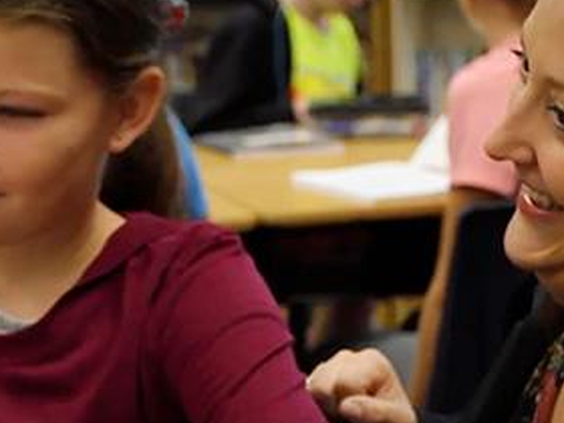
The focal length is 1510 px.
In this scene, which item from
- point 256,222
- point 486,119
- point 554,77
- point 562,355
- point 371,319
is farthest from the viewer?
point 371,319

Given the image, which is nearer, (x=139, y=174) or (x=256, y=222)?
(x=139, y=174)

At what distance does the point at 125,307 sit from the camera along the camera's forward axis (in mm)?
1248

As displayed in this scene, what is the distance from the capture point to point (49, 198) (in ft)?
4.05

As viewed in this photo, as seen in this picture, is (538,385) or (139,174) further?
(139,174)

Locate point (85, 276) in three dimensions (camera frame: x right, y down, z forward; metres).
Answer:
(-0.17, 0.06, 1.27)

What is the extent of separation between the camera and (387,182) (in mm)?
3203

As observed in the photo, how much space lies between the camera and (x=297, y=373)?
1.20 m

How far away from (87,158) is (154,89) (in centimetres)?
11

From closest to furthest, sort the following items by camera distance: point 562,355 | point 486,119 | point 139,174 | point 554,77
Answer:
point 554,77, point 562,355, point 139,174, point 486,119

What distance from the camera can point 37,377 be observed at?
1.23 meters

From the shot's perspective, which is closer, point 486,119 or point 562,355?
point 562,355

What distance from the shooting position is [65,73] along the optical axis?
48.5 inches

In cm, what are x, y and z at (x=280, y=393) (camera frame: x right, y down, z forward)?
(0, 14, 117)

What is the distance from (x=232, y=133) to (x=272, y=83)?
0.27 meters

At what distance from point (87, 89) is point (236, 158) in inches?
94.3

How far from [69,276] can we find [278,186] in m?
1.97

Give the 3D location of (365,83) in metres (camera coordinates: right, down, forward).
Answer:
(0.31, -0.47, 5.59)

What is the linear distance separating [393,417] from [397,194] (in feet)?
6.01

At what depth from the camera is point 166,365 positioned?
122cm

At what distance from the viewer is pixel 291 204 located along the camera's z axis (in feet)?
9.95

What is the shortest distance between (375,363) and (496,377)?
13 cm

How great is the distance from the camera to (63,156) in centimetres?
123
